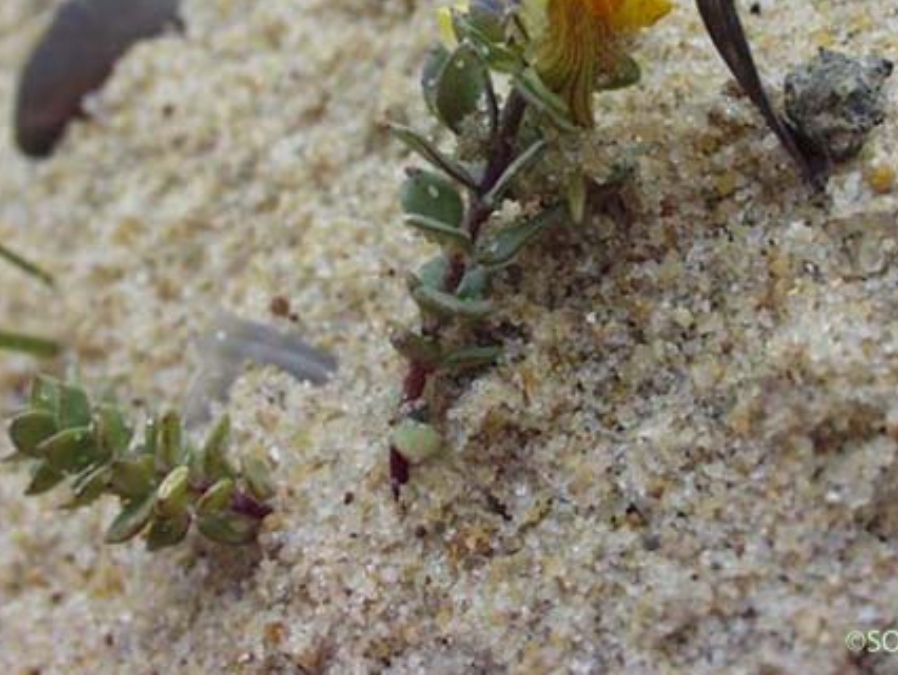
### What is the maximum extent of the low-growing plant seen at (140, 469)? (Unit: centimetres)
2.0 centimetres

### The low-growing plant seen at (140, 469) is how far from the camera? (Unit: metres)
0.167 metres

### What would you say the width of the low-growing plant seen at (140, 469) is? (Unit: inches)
0.4 inches

